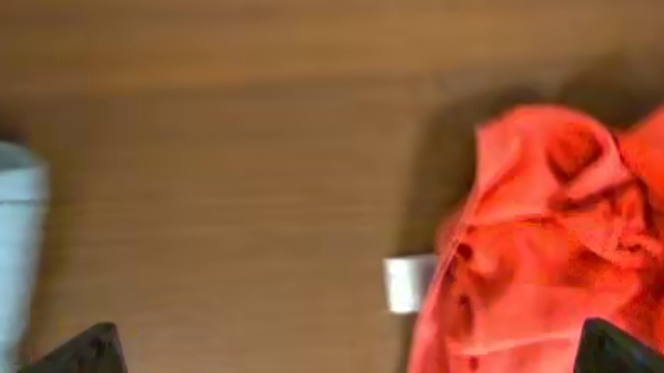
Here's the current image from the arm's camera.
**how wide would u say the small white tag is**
2.8 centimeters

